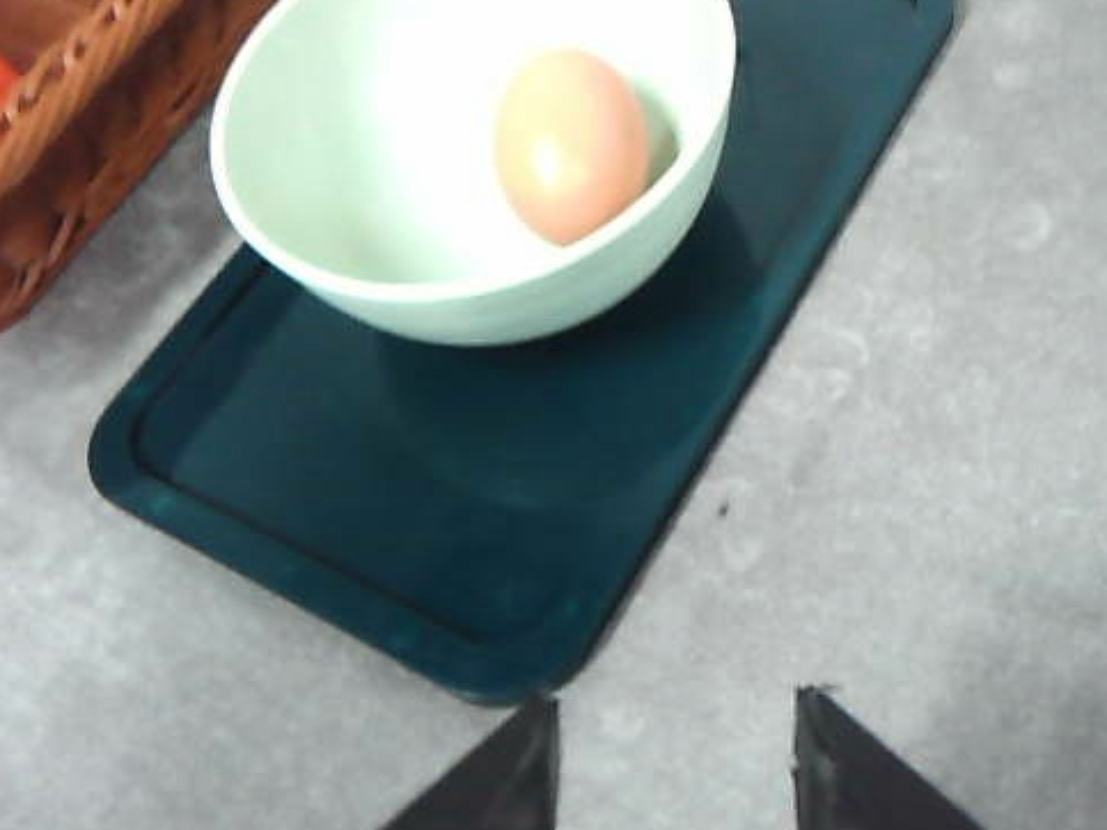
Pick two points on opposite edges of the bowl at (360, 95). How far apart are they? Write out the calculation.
Physical size ≈ 12.7 cm
Opposite edges: (212, 137), (723, 137)
Apparent size = 723 − 212 = 511 px
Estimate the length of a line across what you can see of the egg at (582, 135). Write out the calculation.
Physical size ≈ 4.2 cm
Opposite edges: (501, 176), (641, 106)
Apparent size = √((641 − 501)² + (176 − 106)²) = 157 px
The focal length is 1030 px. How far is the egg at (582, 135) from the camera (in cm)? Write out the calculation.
Depth = focal length × physical size ÷ apparent size = 1030 × 4.2 ÷ 157 = 27.6 cm
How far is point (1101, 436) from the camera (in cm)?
25.7
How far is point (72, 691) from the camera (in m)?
0.269
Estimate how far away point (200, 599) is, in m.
0.275
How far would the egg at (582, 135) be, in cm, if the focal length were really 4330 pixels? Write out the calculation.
Depth = focal length × physical size ÷ apparent size = 4330 × 4.2 ÷ 157 = 115.8 cm
